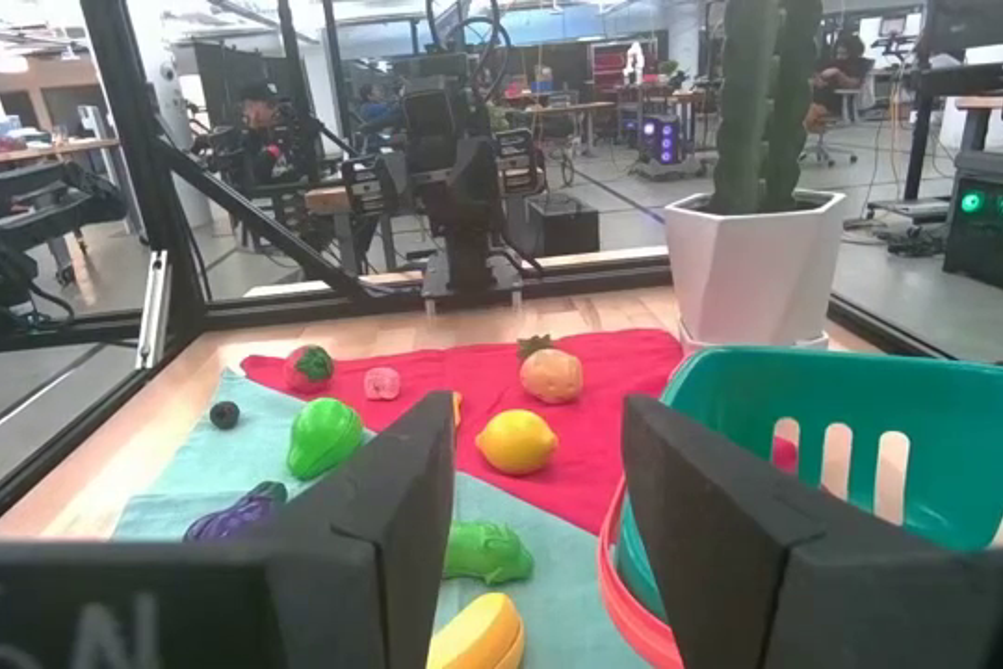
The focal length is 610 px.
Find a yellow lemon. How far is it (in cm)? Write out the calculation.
Pixel: (517, 439)
Edges: (493, 418), (542, 467)
Apparent size = sqrt((542 - 493)^2 + (467 - 418)^2) = 69 px
Physical size: about 4.7 cm
Depth = focal length * physical size / apparent size = 610 * 4.7 / 69 = 41.6 cm
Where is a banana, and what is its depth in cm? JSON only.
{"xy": [476, 642], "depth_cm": 25.9}
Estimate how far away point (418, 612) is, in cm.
7.6
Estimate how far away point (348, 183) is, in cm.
59.0
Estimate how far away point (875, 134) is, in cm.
384.3
